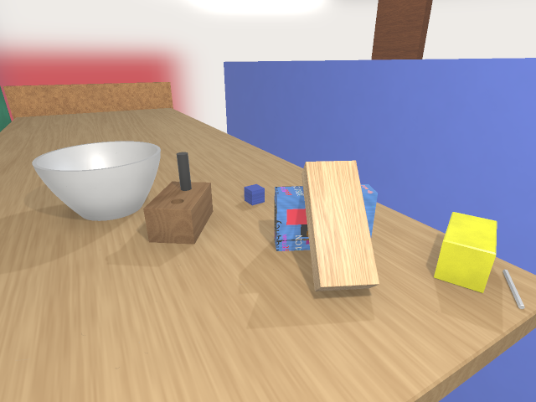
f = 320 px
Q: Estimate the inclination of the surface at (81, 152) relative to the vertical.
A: 12°
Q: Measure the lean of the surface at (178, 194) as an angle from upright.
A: 89°
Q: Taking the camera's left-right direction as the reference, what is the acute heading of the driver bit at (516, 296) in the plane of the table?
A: 68°
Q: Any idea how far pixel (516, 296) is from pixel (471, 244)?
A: 66 millimetres
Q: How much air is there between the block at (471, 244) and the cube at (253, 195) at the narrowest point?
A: 273 millimetres
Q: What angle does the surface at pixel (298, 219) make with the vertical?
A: 0°
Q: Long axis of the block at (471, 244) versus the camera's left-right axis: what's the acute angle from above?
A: 56°
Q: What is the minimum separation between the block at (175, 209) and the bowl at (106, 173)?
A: 29 millimetres
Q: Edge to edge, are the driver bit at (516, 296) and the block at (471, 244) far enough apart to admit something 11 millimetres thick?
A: Yes
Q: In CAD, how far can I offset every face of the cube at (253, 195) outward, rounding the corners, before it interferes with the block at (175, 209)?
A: 64 millimetres
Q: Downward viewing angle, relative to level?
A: 23°
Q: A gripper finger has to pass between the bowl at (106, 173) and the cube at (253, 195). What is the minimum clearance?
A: 141 millimetres
